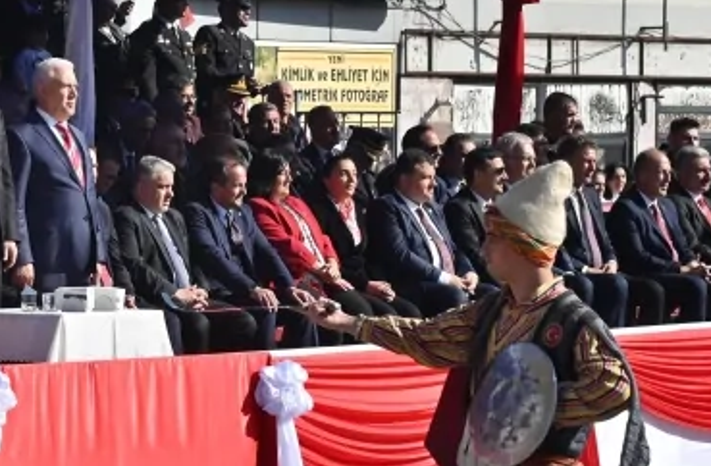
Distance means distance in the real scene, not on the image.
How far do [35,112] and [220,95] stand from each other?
4.37 metres

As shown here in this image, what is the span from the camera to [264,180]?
14802 mm

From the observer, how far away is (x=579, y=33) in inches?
1303

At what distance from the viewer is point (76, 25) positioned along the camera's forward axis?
570 inches

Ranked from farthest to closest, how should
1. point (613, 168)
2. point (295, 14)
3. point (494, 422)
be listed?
point (295, 14) > point (613, 168) > point (494, 422)

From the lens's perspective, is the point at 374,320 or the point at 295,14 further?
the point at 295,14

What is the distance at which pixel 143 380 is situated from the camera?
11115 mm

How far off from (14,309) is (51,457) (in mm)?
1234

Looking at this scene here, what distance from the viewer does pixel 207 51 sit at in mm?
18660

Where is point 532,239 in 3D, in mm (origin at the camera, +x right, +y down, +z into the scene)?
(536, 20, 8002)

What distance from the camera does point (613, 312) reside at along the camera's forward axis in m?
16.0

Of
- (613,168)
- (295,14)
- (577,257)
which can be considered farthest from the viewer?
(295,14)

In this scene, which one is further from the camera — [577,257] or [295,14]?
[295,14]

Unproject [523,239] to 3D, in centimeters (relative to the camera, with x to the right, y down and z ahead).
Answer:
(51, 2, 801)

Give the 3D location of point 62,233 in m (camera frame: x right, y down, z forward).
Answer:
(-1.42, 0.00, 12.82)

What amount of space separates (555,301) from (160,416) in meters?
3.51

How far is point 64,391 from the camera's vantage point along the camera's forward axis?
10825 mm

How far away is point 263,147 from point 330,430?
4.79m

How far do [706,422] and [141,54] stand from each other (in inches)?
197

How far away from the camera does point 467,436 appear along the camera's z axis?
26.5 feet

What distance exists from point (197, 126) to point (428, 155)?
83.0 inches

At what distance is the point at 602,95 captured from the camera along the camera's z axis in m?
34.2

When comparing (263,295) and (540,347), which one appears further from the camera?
(263,295)
